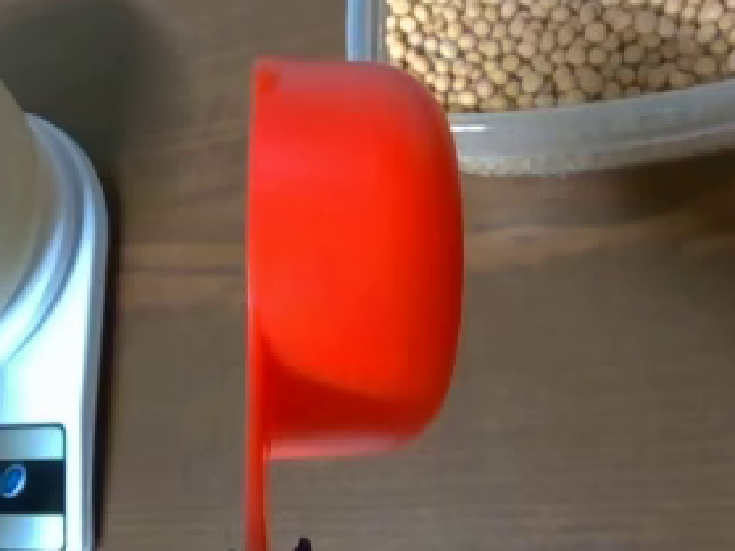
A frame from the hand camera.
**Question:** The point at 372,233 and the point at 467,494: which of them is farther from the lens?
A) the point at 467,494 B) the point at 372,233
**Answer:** A)

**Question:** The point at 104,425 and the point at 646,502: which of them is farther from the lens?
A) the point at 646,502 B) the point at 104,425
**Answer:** B)

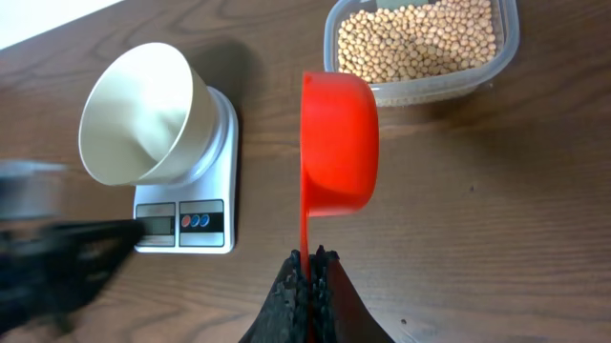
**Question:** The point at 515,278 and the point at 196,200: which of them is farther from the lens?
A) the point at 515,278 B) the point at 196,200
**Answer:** B)

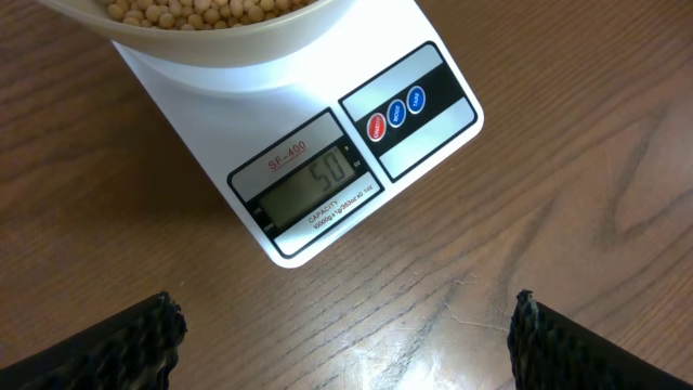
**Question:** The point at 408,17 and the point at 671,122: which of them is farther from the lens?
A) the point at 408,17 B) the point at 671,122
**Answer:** B)

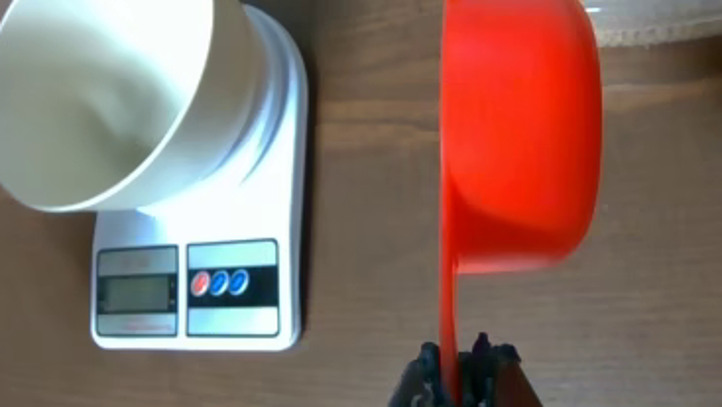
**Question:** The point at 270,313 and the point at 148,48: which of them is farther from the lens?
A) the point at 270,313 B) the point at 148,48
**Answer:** B)

